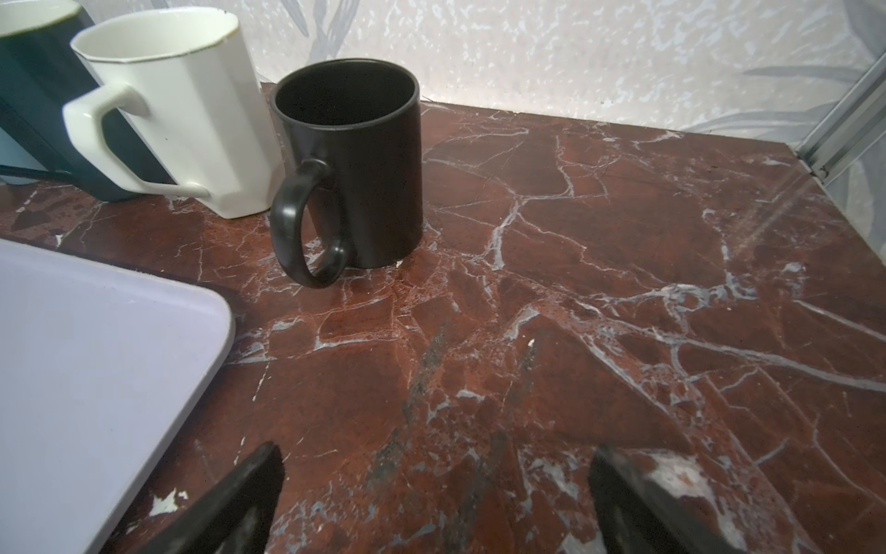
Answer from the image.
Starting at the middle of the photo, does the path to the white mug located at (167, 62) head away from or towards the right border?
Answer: away from
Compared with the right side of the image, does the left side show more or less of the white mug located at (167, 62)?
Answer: more
